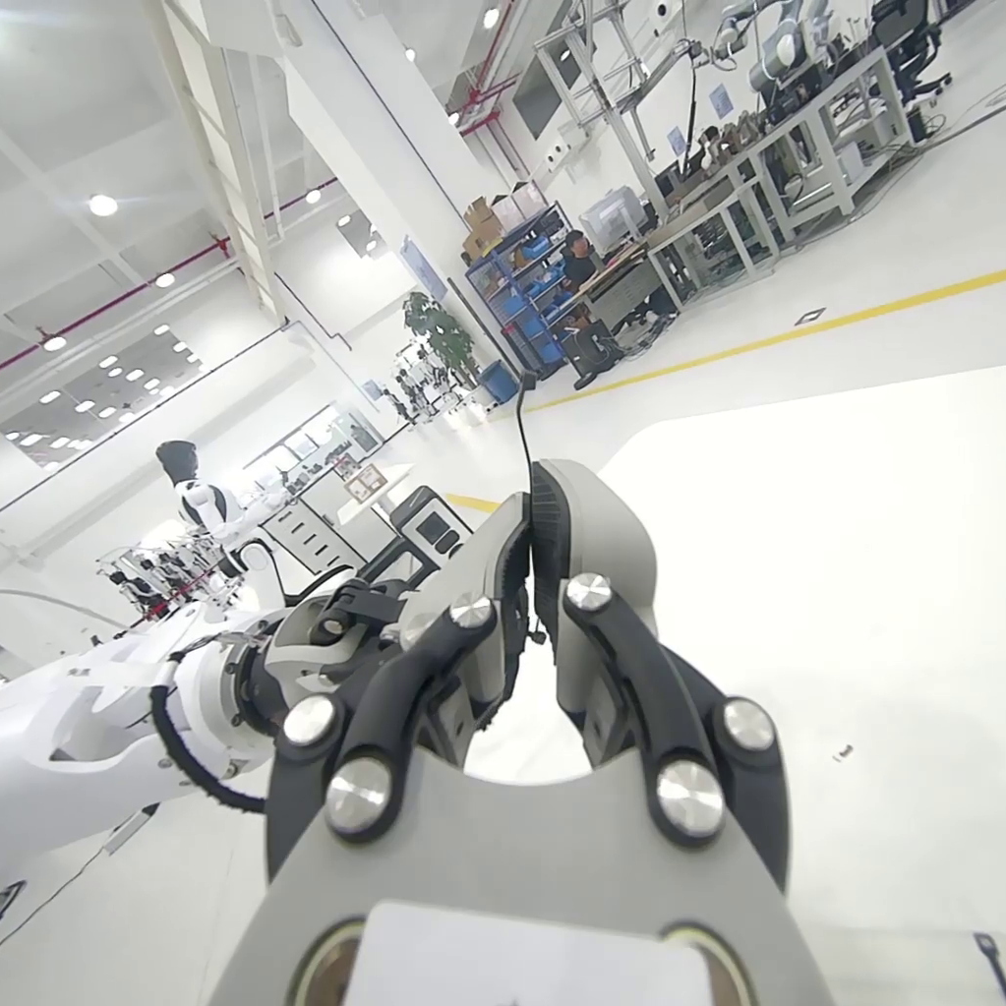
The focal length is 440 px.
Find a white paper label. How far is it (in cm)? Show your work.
Pixel: (430, 972)
Edge pixels: (354, 970), (706, 970)
Size in pixels = 706 - 354 = 352 px
Physical size ≈ 3.5 cm
Distance = focal length · physical size / size in pixels = 440 · 3.5 / 352 = 4.4 cm
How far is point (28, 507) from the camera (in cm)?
495.0
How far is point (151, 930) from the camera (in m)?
1.649
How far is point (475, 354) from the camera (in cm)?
539.6
